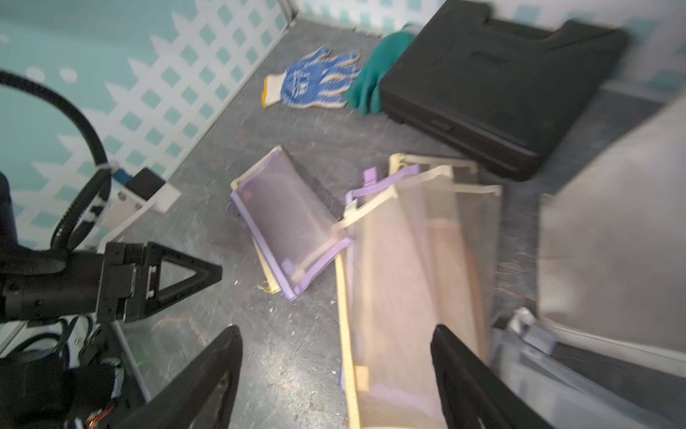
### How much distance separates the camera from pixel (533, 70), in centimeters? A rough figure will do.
~29cm.

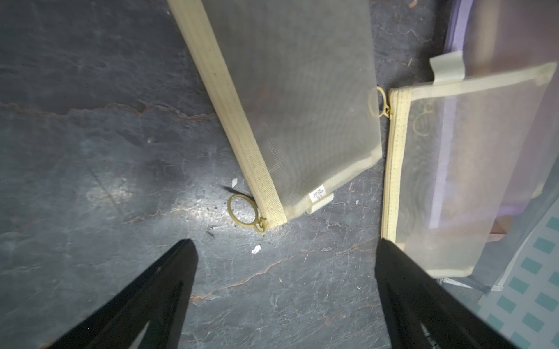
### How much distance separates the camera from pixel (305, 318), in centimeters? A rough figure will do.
~22cm.

